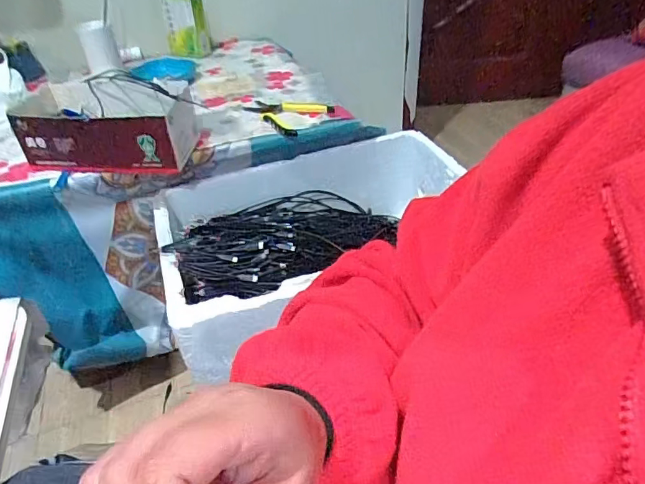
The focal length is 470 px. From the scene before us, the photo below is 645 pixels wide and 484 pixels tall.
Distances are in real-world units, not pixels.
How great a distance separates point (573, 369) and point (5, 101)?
0.935 meters

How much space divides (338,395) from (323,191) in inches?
26.15

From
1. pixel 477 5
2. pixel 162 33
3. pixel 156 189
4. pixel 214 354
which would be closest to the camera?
pixel 214 354

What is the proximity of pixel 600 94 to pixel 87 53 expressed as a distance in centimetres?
103.0

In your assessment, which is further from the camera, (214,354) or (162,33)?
(162,33)

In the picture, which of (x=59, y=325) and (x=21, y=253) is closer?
(x=21, y=253)

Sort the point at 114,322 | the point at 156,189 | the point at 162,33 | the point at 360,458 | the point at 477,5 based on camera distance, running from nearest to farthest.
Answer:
the point at 360,458 → the point at 156,189 → the point at 114,322 → the point at 162,33 → the point at 477,5

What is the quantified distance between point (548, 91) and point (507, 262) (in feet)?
6.687

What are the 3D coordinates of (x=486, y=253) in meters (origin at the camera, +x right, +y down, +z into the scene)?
(0.085, 0.006, 0.247)

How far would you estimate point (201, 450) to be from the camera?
0.173 meters

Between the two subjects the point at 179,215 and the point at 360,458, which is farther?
the point at 179,215

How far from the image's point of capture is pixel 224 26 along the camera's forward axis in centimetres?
114.6

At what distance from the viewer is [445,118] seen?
214.3 cm

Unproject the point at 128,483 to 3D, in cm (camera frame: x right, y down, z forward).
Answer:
(-7.0, 8.8, 16.8)

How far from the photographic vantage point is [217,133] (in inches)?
31.46

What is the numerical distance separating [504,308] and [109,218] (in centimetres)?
72.4

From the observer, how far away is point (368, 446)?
0.869ft

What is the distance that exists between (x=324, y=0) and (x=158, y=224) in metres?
0.680

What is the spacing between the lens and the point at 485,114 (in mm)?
1743

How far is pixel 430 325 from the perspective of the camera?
10.60 inches

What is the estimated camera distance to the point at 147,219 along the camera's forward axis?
834 millimetres

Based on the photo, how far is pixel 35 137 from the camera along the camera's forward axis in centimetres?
69.0

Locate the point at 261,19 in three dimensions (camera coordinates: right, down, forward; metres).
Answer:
(-0.143, -0.516, 1.102)
